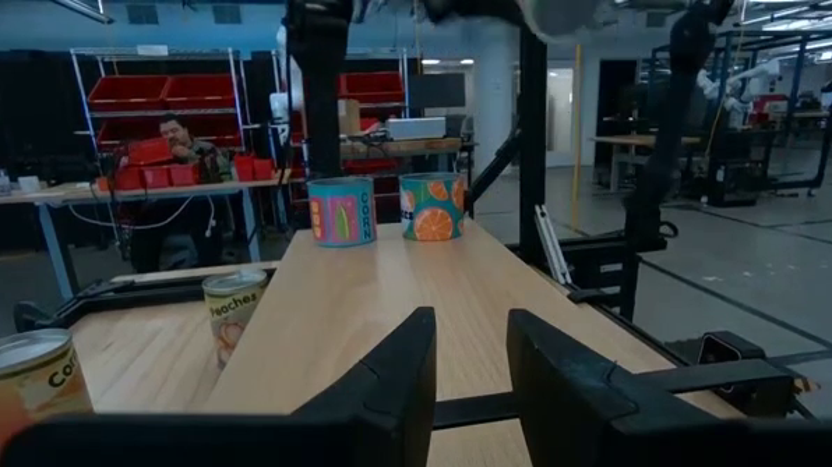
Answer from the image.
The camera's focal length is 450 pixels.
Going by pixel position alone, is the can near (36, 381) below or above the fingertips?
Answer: In the picture, the can near (36, 381) is below the fingertips.
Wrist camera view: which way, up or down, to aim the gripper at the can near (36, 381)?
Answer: Judging by the wrist camera, the tool tip reaches alignment with the can near (36, 381) by moving down.
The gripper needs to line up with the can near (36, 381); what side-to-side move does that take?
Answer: For the fingers to line up with the can near (36, 381), the hand should shift 324 millimetres to the left.
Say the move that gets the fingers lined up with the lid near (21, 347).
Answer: Getting the TCP in line with the lid near (21, 347) takes 350 millimetres to the left and 139 millimetres down.
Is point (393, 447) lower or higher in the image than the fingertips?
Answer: Point (393, 447) is lower in the image.
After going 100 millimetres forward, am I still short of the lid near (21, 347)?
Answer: yes
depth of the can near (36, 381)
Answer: The can near (36, 381) appears at a camera distance of 349 millimetres.
